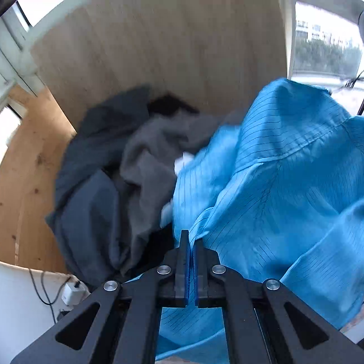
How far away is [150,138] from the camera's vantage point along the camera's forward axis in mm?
195

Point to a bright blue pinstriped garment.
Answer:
[293, 196]

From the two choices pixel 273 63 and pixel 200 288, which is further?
pixel 273 63

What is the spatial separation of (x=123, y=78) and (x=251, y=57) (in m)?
0.269

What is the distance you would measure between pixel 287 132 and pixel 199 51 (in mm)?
268

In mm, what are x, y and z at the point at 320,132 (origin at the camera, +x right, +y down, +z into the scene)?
(125, -47, 115)

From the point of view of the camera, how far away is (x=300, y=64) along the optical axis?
0.372 metres

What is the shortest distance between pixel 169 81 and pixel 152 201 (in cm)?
27.1

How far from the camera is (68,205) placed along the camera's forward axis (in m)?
0.192

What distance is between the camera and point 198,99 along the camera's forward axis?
350 millimetres

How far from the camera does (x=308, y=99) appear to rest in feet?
0.380

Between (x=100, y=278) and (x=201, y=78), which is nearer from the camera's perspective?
(x=100, y=278)

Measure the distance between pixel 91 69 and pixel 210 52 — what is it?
24.9 centimetres

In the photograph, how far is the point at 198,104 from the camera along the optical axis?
1.181 feet

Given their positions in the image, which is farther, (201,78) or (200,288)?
(201,78)

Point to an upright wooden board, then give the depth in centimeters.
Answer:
[166,56], 27.3 centimeters

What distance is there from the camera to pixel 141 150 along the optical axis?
193mm

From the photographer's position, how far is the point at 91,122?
300mm

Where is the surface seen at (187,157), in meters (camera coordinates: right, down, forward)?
(0.006, -0.028, 0.195)
